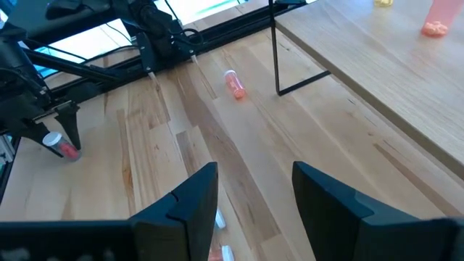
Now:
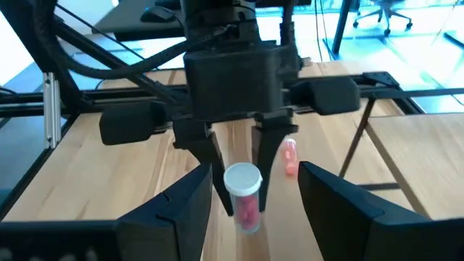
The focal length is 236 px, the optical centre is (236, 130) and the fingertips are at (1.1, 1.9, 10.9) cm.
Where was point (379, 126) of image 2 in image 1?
[286, 21]
